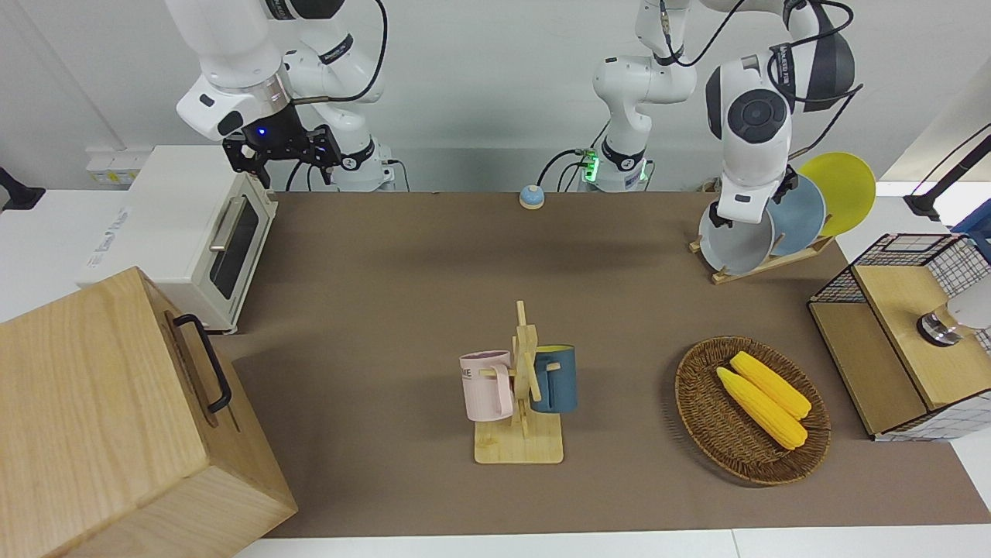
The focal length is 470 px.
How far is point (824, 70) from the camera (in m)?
0.63
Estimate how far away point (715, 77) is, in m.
0.69
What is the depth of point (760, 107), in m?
0.62
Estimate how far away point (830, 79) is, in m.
0.63
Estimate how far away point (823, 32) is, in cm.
64.6
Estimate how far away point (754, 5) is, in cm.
75.5
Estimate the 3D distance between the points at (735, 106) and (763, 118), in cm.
4.0
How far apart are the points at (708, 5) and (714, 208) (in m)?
0.34
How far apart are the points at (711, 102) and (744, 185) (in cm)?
13.7
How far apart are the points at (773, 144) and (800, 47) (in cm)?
14.6
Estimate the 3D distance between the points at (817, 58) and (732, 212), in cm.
23.0
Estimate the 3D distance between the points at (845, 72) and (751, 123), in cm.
14.7
